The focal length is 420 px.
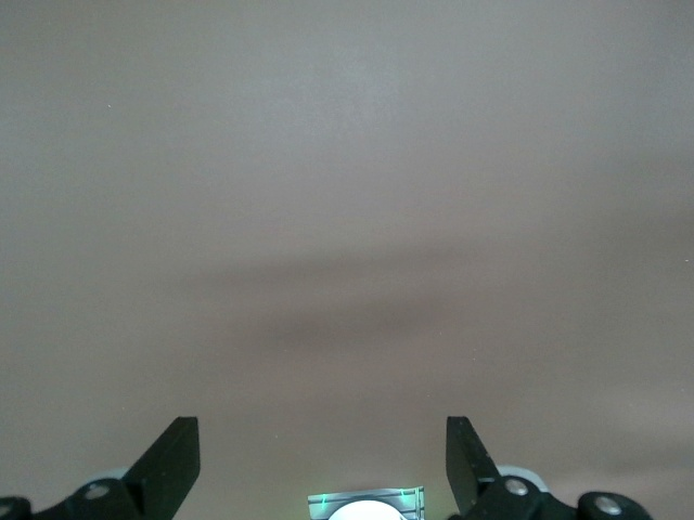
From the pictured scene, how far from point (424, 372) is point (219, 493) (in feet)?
1.301

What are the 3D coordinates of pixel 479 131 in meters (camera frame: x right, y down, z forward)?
(0.176, -0.181, 0.570)

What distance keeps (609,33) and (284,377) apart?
0.658 m

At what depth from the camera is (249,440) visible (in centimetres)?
67.0

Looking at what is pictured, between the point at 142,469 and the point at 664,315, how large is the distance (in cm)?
75.8

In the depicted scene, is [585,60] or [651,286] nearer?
[585,60]

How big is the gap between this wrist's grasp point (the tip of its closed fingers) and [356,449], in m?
0.569

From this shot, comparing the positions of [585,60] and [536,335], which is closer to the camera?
[585,60]

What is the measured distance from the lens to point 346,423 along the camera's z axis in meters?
0.669

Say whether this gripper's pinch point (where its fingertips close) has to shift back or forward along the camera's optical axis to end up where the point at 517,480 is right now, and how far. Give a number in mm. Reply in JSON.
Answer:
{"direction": "back", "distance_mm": 58}

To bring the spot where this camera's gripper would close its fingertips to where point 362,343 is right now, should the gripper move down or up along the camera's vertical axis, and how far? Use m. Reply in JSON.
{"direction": "down", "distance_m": 0.058}

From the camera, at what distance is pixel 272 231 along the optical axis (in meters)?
0.592

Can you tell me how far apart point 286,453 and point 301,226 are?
0.371 metres

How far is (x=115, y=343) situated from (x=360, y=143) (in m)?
0.465

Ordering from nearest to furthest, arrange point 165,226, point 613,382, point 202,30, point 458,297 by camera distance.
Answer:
point 202,30 < point 165,226 < point 458,297 < point 613,382

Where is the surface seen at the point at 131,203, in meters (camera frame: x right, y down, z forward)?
(-0.301, -0.085, 0.576)

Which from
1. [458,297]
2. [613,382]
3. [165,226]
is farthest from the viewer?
[613,382]

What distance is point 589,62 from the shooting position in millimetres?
553

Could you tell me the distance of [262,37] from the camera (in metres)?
0.532

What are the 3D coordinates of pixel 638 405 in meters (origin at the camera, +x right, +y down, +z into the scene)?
(0.470, 0.231, 0.680)

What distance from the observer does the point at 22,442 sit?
65.6 centimetres

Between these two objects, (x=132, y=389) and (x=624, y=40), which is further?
(x=132, y=389)

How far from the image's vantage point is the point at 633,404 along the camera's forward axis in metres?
0.680

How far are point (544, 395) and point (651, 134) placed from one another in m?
0.415

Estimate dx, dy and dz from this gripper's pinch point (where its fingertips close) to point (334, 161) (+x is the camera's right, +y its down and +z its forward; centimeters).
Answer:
(-1.1, -20.2, 40.9)

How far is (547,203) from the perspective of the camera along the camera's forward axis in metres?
0.596

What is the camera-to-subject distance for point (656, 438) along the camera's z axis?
69.6 centimetres
